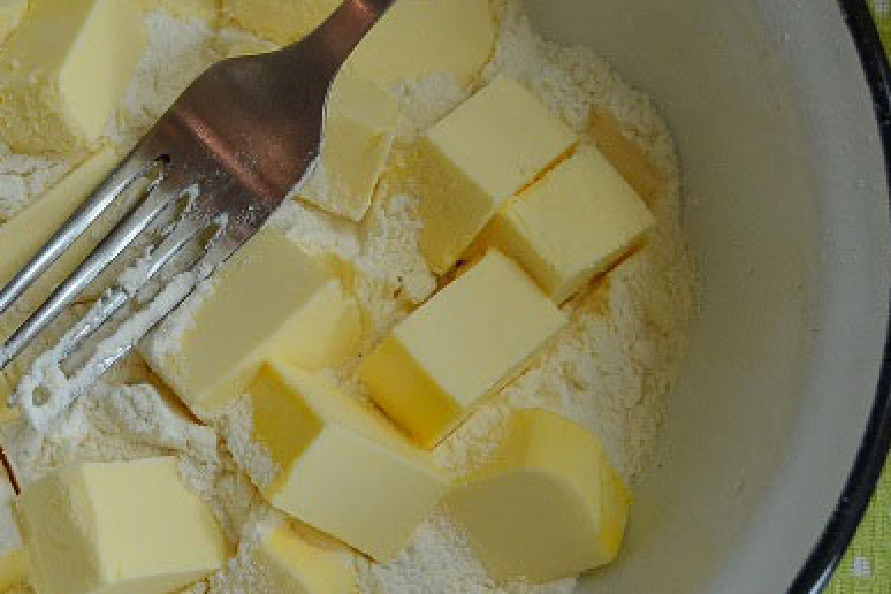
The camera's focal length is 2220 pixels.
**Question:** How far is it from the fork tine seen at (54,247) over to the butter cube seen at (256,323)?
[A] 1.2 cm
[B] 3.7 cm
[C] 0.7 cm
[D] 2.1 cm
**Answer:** B

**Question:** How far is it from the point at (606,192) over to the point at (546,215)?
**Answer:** 1.2 cm.

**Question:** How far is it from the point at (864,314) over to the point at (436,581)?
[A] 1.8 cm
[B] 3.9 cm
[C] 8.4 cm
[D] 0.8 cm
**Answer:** C

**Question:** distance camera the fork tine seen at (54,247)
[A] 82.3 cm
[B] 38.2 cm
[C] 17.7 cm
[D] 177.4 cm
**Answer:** B

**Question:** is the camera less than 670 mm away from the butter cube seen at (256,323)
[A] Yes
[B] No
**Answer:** A

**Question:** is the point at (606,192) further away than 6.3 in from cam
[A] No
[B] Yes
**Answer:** B

